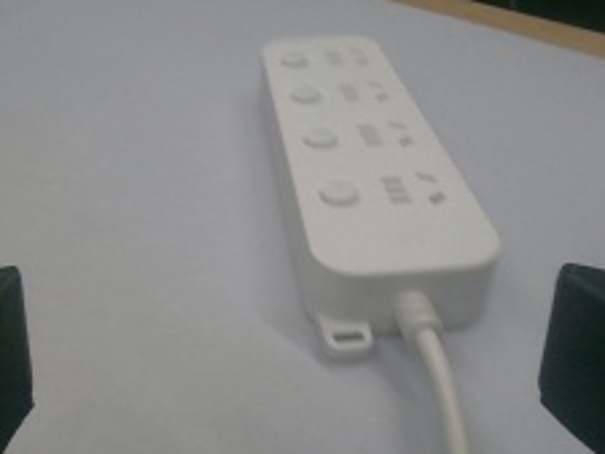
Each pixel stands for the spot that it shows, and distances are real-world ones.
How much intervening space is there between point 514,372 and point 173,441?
117mm

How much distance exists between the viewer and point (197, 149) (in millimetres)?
310

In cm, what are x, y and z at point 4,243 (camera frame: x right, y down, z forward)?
(-13.1, 0.7, 24.2)

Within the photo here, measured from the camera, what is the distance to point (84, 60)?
397mm

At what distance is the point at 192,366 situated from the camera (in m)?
0.20

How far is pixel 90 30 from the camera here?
0.44m

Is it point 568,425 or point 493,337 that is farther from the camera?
point 493,337

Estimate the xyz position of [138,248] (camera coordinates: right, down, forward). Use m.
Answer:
(-0.071, 0.009, 0.244)

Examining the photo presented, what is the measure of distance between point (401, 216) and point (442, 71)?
0.684 ft

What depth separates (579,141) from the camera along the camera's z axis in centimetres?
33.1

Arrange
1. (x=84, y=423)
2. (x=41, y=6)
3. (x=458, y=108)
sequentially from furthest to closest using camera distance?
(x=41, y=6) → (x=458, y=108) → (x=84, y=423)

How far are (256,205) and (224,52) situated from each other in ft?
0.60

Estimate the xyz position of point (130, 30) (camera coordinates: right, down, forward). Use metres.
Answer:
(-0.132, -0.151, 0.441)

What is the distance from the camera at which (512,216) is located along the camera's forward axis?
0.28 metres

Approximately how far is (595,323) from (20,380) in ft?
0.28

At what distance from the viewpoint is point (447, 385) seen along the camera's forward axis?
0.18m

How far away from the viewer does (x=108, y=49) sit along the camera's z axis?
16.23 inches

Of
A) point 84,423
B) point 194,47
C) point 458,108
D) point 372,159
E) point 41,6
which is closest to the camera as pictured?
point 84,423

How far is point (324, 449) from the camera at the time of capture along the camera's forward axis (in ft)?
0.58

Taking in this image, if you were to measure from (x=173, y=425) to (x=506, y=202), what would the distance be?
0.18 m

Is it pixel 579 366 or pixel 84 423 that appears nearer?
pixel 579 366

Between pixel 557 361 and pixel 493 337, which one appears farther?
pixel 493 337

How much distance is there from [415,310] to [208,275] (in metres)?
0.08
